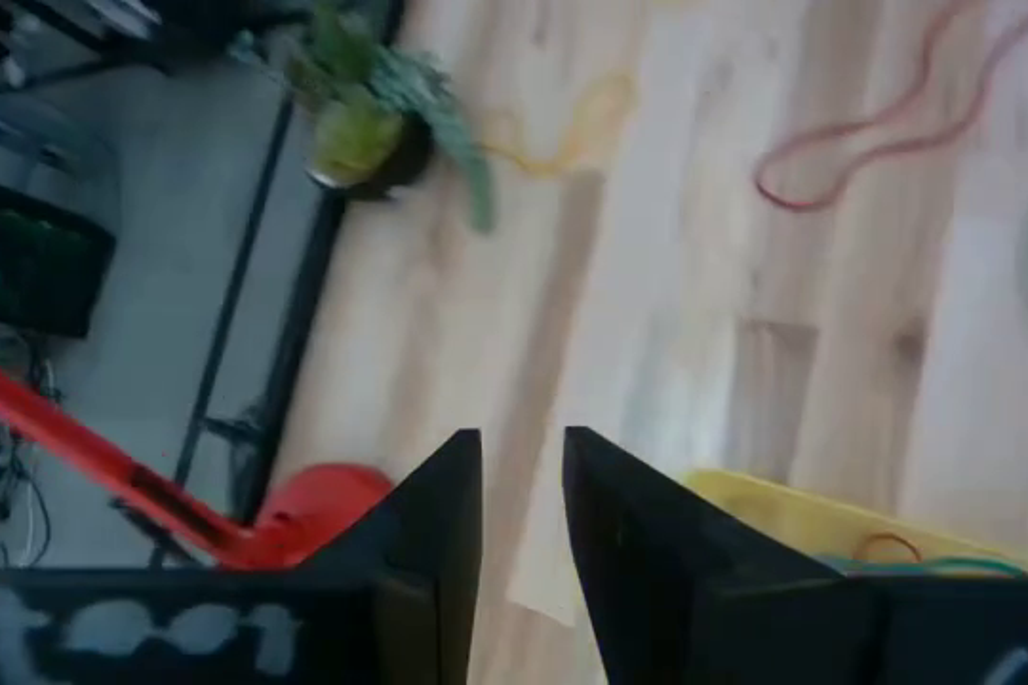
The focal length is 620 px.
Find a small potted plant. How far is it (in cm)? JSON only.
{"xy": [375, 96], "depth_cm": 41.8}
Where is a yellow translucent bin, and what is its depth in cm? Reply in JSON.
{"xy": [823, 526], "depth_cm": 28.5}
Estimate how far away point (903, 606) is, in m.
0.035
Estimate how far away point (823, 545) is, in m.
0.284
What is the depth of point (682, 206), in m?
0.357
